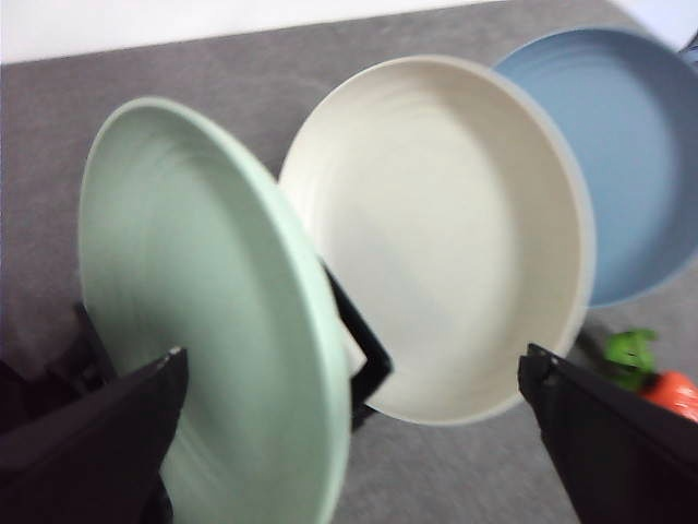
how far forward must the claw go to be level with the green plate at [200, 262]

8.3 centimeters

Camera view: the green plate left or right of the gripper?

left

